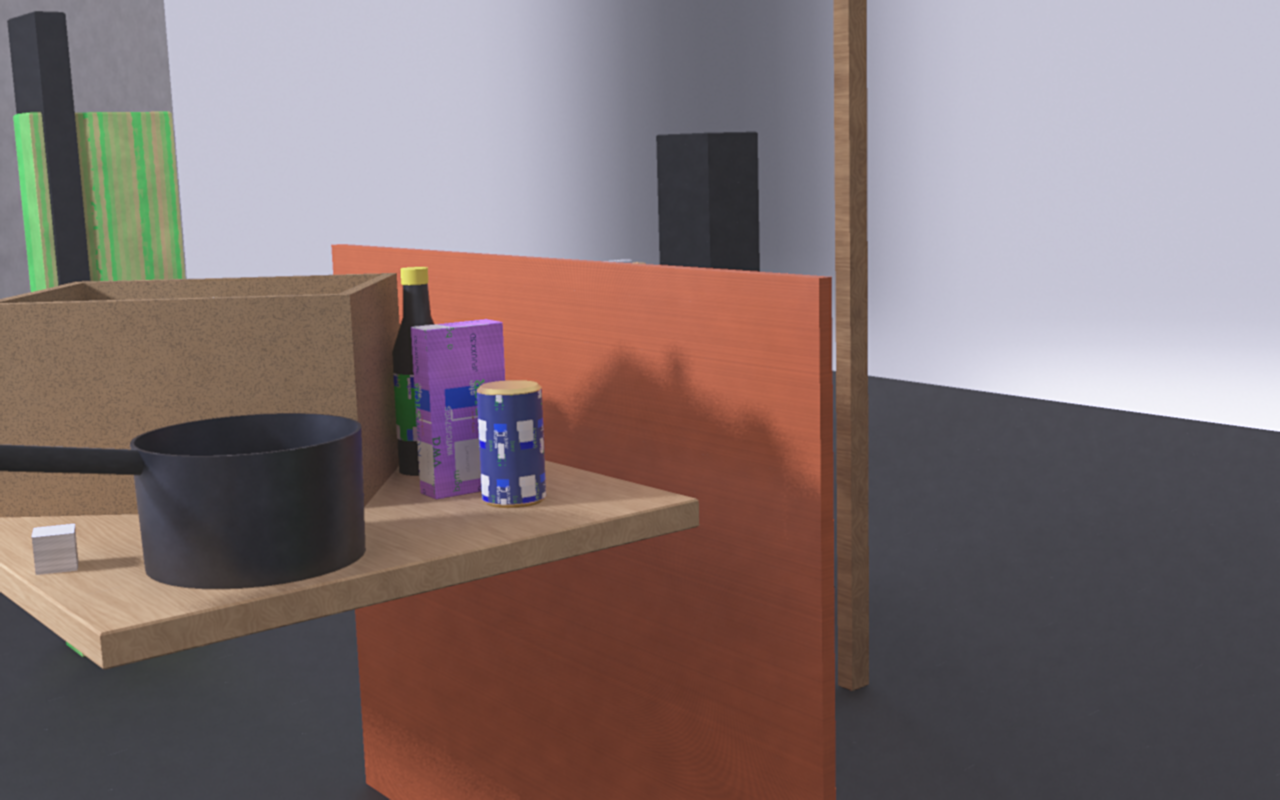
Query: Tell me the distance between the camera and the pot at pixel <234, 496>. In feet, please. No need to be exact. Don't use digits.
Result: Four feet.
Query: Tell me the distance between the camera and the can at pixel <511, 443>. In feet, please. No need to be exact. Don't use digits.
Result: Five feet.
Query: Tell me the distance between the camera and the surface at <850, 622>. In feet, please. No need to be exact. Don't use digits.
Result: Ten feet.
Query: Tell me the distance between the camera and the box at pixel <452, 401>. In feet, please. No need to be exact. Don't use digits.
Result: Five feet.
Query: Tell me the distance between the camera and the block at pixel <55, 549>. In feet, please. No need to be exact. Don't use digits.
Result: Four feet.
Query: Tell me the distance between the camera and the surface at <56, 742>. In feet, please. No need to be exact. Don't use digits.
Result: Nine feet.
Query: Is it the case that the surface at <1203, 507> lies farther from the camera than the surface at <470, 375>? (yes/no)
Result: Yes.
